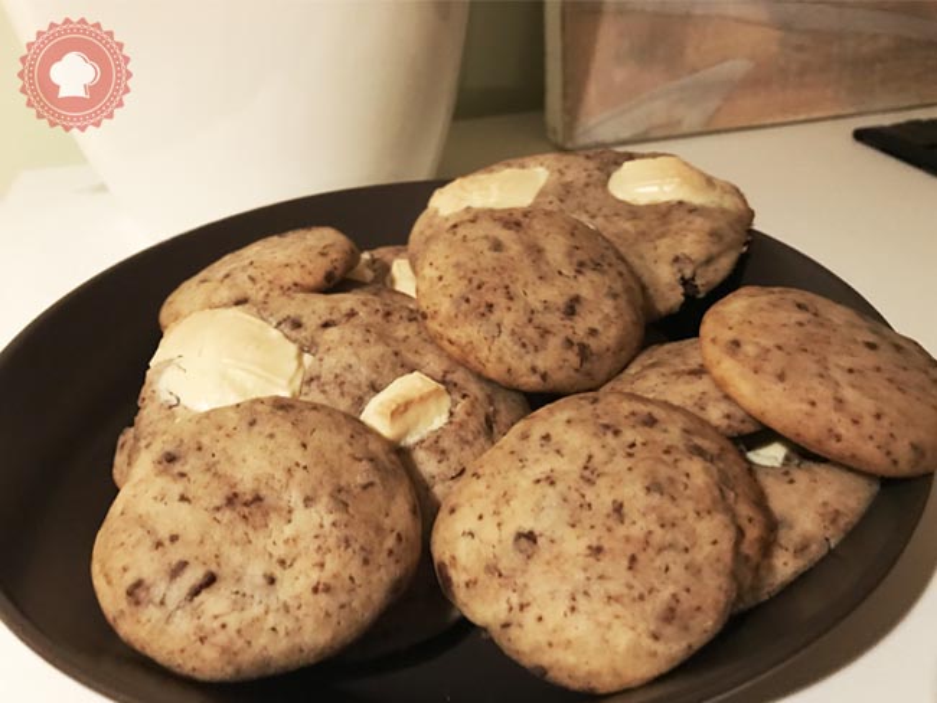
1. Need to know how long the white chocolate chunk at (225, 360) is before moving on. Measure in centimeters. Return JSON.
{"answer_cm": 3.4}
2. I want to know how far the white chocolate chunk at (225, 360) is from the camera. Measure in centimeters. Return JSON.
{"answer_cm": 32.7}
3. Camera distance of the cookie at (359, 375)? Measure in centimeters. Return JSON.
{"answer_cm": 32.7}
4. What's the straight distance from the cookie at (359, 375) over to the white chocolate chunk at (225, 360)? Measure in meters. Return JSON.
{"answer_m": 0.030}
